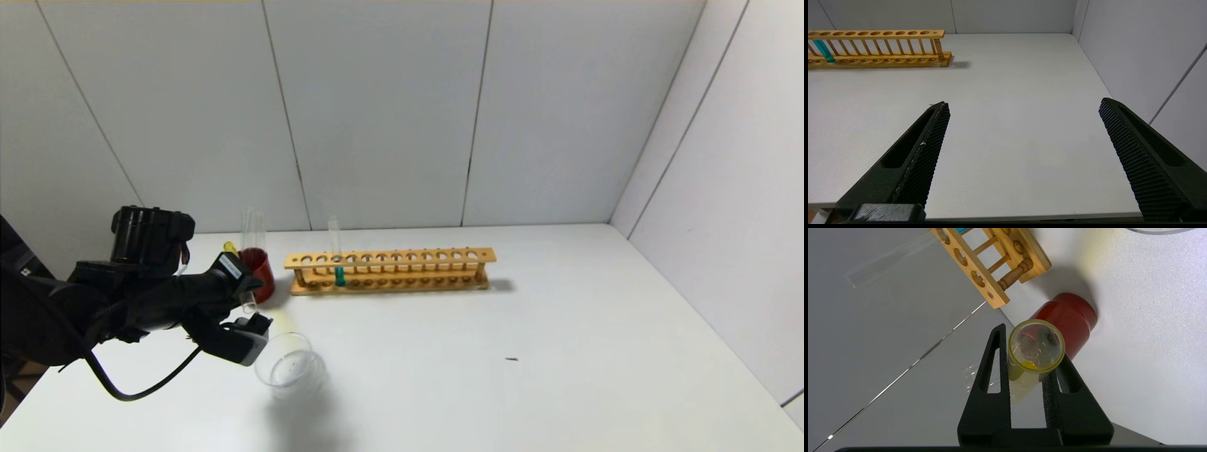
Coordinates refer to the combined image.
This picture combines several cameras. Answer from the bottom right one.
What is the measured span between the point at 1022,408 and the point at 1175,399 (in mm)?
315

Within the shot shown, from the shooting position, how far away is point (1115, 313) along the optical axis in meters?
0.24

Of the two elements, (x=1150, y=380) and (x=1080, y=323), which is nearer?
(x=1080, y=323)

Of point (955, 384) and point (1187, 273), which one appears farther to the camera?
point (955, 384)

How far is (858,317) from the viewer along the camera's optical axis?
357 millimetres

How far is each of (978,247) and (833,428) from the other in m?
0.40

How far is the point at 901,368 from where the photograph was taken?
39.0 centimetres

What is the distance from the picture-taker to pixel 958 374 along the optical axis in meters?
0.43

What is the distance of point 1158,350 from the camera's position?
0.24m

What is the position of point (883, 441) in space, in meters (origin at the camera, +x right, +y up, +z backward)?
(-0.235, -0.199, -0.384)

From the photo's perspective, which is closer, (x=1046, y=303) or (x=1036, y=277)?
(x=1046, y=303)

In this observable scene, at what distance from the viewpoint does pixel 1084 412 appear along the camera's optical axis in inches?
2.83

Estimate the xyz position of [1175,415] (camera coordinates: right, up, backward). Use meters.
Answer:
(0.253, -0.115, -0.296)

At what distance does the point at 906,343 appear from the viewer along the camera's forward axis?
391 mm

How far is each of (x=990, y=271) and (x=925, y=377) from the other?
26.2 cm

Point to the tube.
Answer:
(1036, 346)

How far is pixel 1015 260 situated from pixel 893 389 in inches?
12.96

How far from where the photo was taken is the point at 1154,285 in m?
0.19
